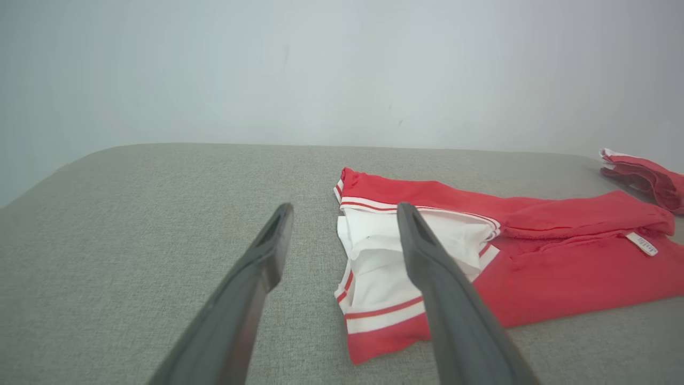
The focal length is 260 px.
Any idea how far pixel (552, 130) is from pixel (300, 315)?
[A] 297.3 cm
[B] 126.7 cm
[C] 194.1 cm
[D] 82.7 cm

[D]

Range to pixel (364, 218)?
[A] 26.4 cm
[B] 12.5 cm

[A]

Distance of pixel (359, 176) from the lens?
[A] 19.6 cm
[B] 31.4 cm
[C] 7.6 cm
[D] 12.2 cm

[B]

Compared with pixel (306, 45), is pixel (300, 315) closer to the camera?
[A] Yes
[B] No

[A]

